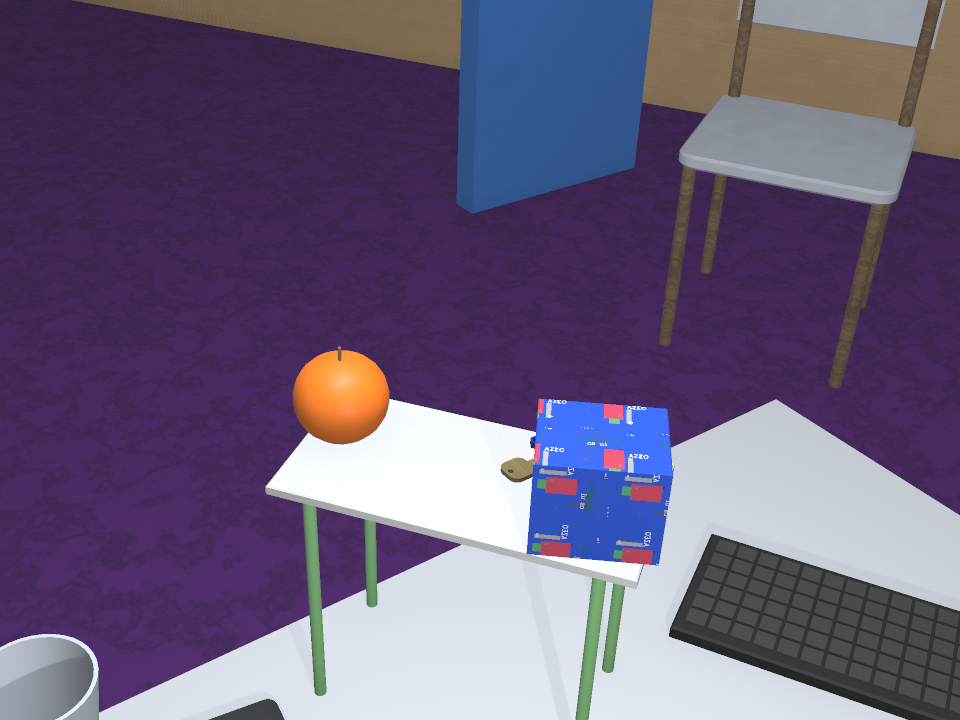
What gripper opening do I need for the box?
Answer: roughly 8.3 cm
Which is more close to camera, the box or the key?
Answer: the box
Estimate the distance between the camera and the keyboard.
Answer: roughly 94.2 cm
